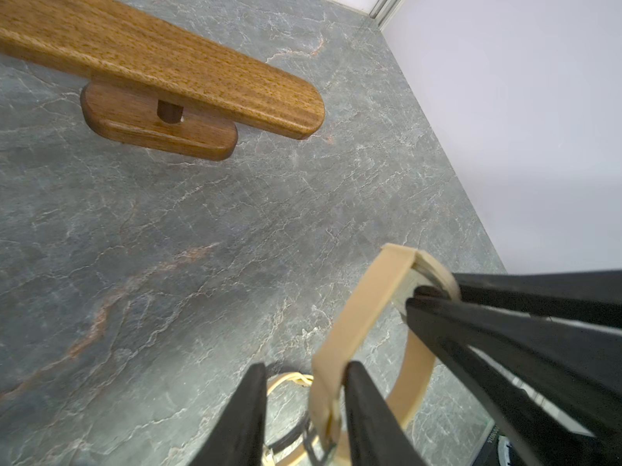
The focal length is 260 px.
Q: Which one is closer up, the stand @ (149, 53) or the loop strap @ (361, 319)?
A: loop strap
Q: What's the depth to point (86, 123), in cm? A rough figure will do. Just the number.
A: 21
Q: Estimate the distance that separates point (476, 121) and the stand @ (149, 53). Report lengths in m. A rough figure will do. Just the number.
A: 0.58
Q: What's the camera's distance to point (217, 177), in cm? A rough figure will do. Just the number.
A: 26
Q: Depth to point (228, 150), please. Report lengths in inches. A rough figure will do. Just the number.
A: 10
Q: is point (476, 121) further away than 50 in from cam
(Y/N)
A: N
